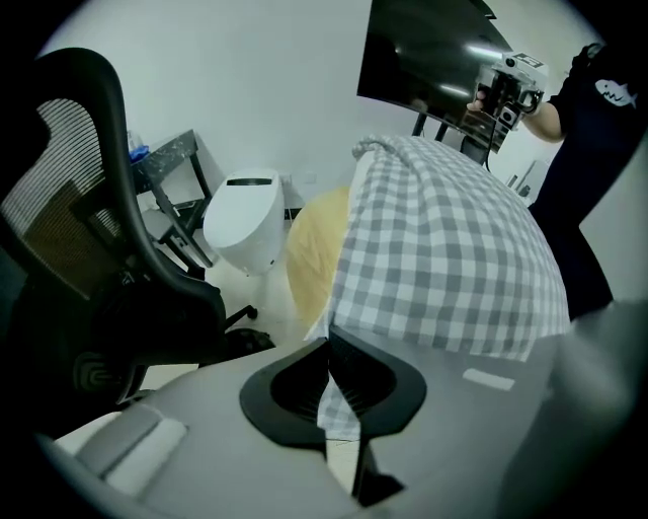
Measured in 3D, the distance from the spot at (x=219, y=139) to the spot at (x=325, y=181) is 82.1 centimeters.
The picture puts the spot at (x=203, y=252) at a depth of 89.0 centimeters.
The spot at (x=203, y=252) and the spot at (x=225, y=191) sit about 45.6 centimeters from each other.
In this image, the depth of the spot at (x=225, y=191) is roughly 78.2 centimeters.
